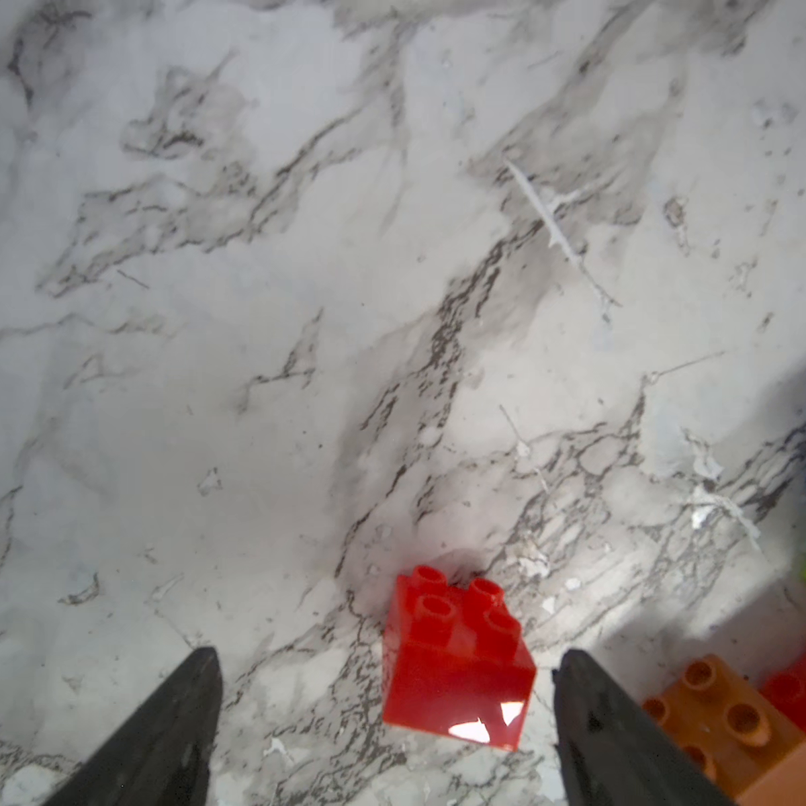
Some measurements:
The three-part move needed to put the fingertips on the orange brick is 9.0 centimetres to the right, 3.2 centimetres down and 0.3 centimetres forward.
